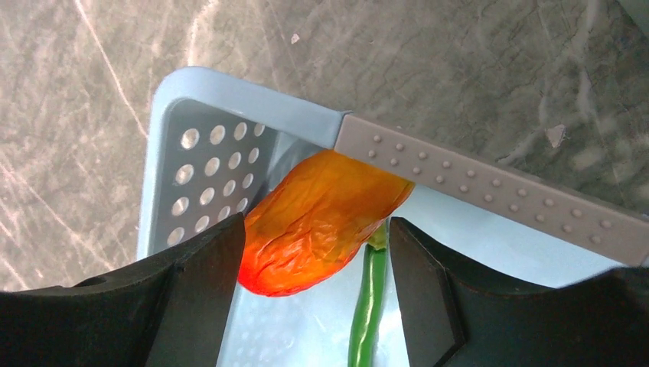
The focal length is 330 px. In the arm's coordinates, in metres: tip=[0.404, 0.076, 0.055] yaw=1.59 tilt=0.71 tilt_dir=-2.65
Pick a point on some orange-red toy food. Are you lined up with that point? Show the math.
Orange-red toy food: pixel (311, 223)
Where the gripper would land if lowered straight down: (317, 223)
Error right in the picture ~ 0.001 m
Error up in the picture ~ 0.003 m
Picture right, in the arm's axes = (cos(yaw), sin(yaw)) = (cos(1.59), sin(1.59)) = (-0.019, 1.000)
Picture up, in the arm's axes = (-sin(yaw), cos(yaw)) = (-1.000, -0.019)
Move = error right * picture right + error up * picture up = 0.001 * (-0.019, 1.000) + 0.003 * (-1.000, -0.019) = (-0.003, 0.001) m
Goal = tip + move = (0.404, 0.076) + (-0.003, 0.001) = (0.401, 0.077) m
Length of the move = sqrt((-0.003)**2 + 0.001**2) = 0.003 m
Lined up (within 0.02 m)? 0.003 < 0.02, so yes
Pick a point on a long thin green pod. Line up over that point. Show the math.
Long thin green pod: pixel (366, 321)
Where the gripper would land if lowered straight down: (317, 223)
Error right in the picture ~ 0.015 m
Error up in the picture ~ -0.071 m
Picture right, in the arm's axes = (cos(yaw), sin(yaw)) = (cos(1.59), sin(1.59)) = (-0.019, 1.000)
Picture up, in the arm's axes = (-sin(yaw), cos(yaw)) = (-1.000, -0.019)
Move = error right * picture right + error up * picture up = 0.015 * (-0.019, 1.000) + (-0.071) * (-1.000, -0.019) = (0.071, 0.016) m
Goal = tip + move = (0.404, 0.076) + (0.071, 0.016) = (0.475, 0.092) m
Length of the move = sqrt(0.071**2 + 0.016**2) = 0.073 m
Lined up already (within 0.02 m)? 0.073 >= 0.02, so no
